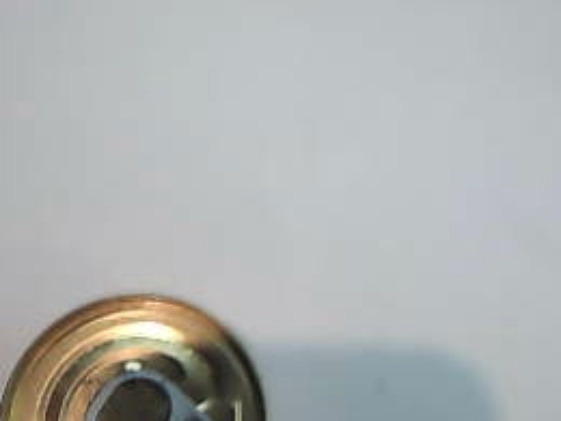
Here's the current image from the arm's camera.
Q1. Along the viewing direction, how far away is pixel 124,348 (mm)? Digits only.
A1. 203

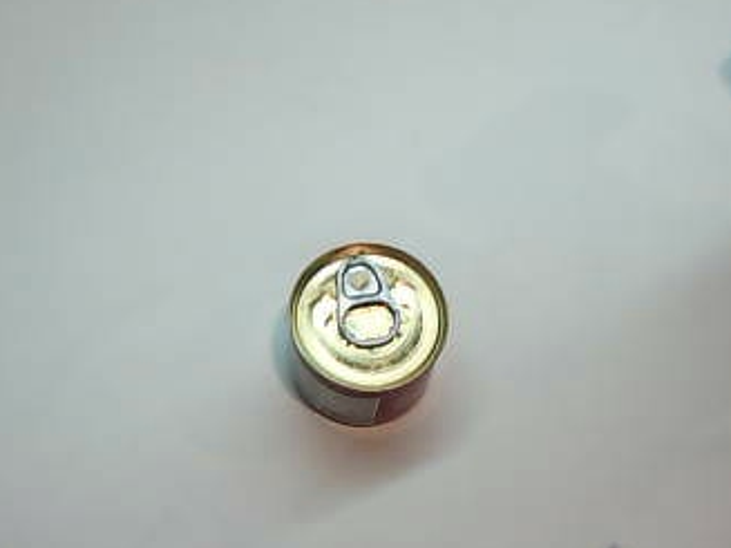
Q2. Along the viewing direction, how far away is pixel 483,479 (mm)? Digits only.
A2. 360

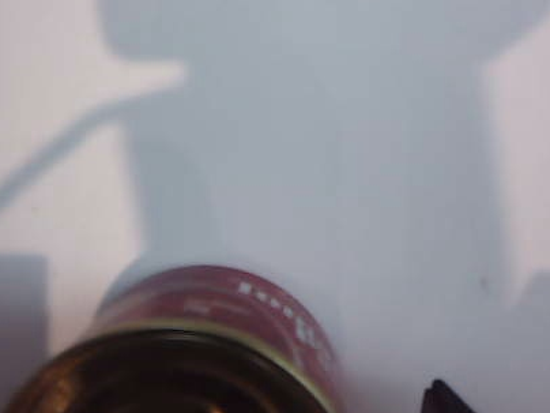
Q3. Along the viewing direction, how far away is pixel 530,239 (mm)? Digits only.
A3. 122

